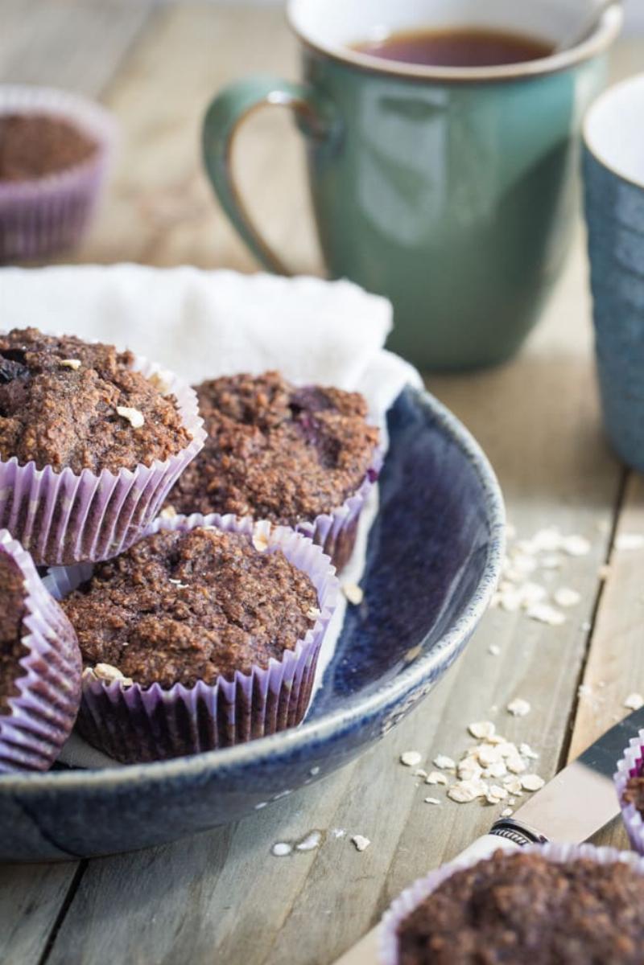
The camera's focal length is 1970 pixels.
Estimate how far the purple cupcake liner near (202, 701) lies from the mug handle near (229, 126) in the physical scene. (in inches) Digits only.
10.0
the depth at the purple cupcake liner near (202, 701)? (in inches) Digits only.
17.9
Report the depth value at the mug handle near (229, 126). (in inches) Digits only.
25.4
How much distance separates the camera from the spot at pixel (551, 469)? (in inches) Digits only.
24.3
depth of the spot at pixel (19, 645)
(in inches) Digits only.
17.1
